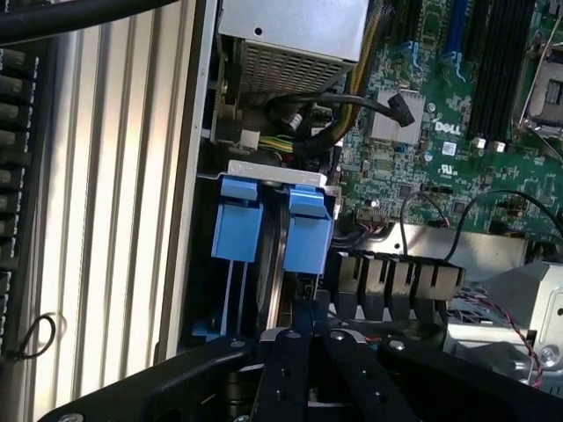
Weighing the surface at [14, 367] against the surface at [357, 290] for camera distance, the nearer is the surface at [357, 290].
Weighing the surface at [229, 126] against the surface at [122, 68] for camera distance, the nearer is the surface at [229, 126].
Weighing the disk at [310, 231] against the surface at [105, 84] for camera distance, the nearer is the disk at [310, 231].
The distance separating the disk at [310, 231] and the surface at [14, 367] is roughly 32cm.
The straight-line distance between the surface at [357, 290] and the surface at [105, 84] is 27cm.
